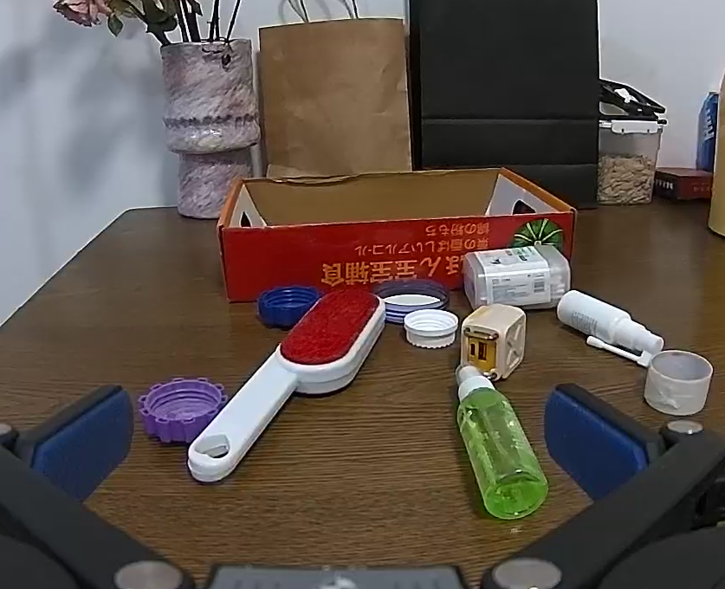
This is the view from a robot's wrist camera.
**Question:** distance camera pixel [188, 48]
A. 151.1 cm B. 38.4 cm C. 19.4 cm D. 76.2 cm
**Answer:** D

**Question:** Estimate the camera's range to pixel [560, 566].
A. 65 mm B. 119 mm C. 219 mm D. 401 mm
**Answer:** A

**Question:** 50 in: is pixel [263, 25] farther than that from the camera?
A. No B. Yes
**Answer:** A

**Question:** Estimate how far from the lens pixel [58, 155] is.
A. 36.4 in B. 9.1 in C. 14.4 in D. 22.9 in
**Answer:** A

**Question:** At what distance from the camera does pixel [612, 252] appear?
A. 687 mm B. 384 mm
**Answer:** A

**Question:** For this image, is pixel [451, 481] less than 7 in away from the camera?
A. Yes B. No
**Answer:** B

